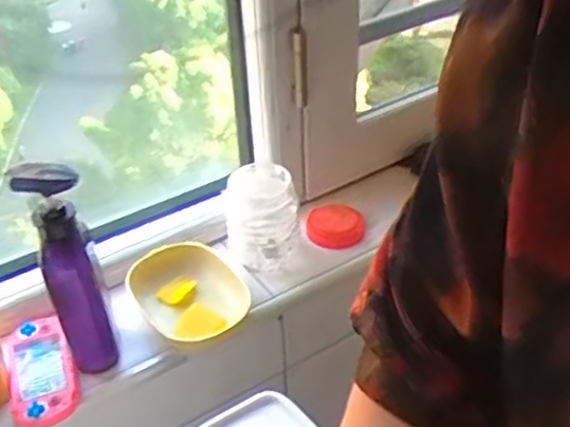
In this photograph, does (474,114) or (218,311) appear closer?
(474,114)

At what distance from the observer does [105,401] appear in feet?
2.21

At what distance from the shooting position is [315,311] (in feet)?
2.60

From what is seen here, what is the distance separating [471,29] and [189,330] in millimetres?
511

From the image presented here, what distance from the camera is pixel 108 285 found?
0.79 meters

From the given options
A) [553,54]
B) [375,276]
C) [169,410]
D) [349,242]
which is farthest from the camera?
[349,242]

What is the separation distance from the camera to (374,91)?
864 mm

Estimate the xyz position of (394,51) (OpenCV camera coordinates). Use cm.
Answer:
(13.9, -20.5, 86.2)

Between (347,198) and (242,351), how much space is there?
0.28 meters

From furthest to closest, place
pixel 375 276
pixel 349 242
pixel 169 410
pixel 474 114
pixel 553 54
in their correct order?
1. pixel 349 242
2. pixel 169 410
3. pixel 375 276
4. pixel 474 114
5. pixel 553 54

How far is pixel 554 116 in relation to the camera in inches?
9.83

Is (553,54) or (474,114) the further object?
(474,114)

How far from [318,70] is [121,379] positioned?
41.1 centimetres

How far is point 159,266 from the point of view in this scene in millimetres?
772

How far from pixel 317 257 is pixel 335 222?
0.158ft

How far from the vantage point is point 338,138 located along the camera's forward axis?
0.86 m

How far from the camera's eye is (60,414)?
640mm

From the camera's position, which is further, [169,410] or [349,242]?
[349,242]

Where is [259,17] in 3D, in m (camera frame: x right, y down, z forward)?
(-0.028, -0.213, 0.735)

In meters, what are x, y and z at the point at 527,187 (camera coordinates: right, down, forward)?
(0.093, -0.010, 0.265)

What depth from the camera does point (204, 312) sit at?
29.39 inches

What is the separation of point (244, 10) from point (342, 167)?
25.3 centimetres

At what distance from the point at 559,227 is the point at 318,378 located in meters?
0.62
